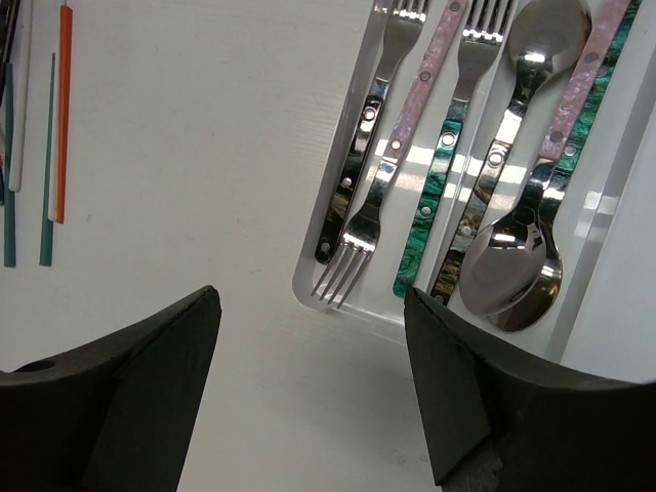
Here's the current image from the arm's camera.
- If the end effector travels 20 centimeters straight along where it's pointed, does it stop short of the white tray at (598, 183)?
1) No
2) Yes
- 1
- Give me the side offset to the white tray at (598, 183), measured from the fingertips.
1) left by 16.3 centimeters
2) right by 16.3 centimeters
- 2
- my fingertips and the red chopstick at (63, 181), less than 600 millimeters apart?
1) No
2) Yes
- 2
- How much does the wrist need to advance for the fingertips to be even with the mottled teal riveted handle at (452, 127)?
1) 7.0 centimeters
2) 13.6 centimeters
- 2
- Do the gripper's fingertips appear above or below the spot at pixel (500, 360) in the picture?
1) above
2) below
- 1
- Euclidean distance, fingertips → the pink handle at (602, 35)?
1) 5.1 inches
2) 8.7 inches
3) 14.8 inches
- 2
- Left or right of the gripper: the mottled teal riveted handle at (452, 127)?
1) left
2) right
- 2
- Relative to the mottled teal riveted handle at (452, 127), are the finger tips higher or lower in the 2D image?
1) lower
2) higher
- 1
